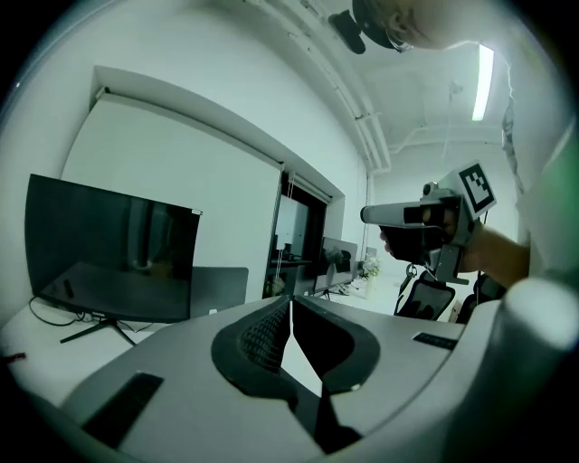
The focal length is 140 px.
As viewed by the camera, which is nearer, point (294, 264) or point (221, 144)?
point (221, 144)

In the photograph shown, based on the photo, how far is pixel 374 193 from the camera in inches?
101.51

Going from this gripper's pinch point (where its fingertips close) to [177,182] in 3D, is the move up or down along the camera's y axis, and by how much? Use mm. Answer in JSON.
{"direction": "up", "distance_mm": 306}

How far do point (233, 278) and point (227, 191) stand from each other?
513 mm

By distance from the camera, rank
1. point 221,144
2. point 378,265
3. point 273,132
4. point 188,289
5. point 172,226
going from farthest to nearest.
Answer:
1. point 378,265
2. point 273,132
3. point 221,144
4. point 188,289
5. point 172,226

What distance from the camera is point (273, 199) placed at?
103.4cm

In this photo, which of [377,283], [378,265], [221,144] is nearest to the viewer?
[221,144]

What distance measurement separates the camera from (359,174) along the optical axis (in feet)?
6.939

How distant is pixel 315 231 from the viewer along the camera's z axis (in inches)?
64.61

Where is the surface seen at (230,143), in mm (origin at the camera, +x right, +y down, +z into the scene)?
(-375, -562, 753)

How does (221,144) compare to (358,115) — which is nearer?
(221,144)

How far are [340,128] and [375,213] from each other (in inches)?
83.30

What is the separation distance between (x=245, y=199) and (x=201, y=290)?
60.3 centimetres

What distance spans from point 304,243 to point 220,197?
1009 mm

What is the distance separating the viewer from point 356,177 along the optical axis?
78.16 inches

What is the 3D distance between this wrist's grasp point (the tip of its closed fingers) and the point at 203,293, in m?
0.572

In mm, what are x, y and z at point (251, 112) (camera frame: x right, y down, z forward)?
(-230, -725, 669)

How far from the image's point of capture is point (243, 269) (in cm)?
63.3

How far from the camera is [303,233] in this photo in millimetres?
1480

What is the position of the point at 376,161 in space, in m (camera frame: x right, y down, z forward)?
(1.714, -1.348, 2.225)

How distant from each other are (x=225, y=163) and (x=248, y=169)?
0.528 ft

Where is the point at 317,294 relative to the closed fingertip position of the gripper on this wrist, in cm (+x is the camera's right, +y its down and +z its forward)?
(23.1, 48.5, 96.6)

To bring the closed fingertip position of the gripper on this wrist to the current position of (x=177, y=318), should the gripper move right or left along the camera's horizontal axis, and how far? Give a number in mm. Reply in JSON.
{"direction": "left", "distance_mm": 369}

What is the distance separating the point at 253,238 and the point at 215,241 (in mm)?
260

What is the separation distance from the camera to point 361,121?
1.471 m

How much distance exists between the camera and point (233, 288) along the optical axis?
595 millimetres

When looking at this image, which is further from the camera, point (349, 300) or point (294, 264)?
point (294, 264)
